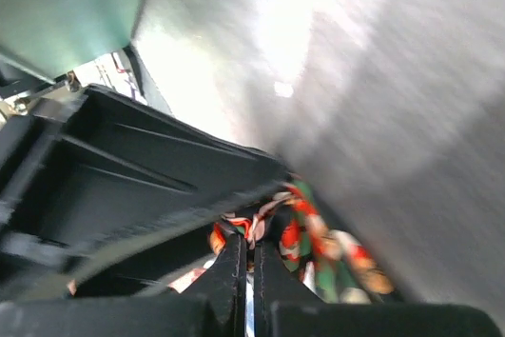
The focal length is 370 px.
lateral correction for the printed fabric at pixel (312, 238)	2cm to the right
